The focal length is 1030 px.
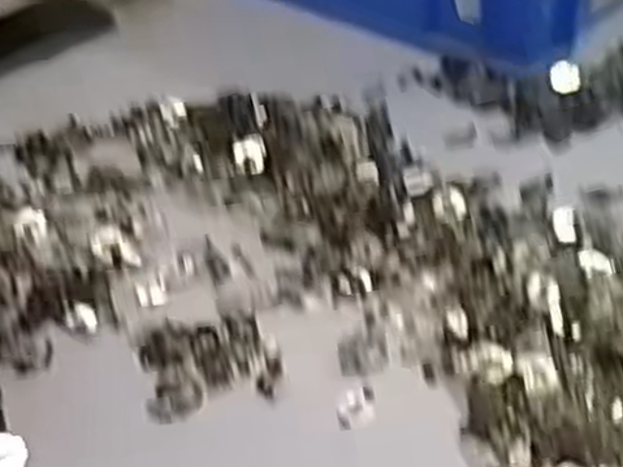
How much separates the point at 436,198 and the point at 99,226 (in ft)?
0.647

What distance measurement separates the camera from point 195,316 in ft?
1.744

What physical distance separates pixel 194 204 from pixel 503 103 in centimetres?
22.2

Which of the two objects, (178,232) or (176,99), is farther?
(176,99)

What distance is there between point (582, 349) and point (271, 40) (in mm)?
364

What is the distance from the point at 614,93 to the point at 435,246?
209mm

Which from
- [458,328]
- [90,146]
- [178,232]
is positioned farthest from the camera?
[90,146]

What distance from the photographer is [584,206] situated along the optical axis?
59.6 centimetres

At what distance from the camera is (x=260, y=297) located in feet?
1.789

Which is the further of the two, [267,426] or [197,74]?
[197,74]

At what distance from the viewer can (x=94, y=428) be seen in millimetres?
474

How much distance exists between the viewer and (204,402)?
0.489m

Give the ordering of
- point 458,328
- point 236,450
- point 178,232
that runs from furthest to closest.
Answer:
point 178,232, point 458,328, point 236,450

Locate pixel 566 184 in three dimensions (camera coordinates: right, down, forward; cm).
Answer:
(15.2, -2.9, 61.4)

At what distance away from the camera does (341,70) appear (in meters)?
0.727

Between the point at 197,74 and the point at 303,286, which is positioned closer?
the point at 303,286

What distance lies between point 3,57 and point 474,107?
1.140 ft

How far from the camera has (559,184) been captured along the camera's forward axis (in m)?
0.614

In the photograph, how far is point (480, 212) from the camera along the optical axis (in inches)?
23.34

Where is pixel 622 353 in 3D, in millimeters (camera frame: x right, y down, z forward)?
(145, 56, 480)

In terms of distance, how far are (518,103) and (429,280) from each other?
194 mm

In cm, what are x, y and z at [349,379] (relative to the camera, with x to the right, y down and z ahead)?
(1.8, 7.0, 49.5)

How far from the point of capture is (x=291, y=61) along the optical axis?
2.400 feet
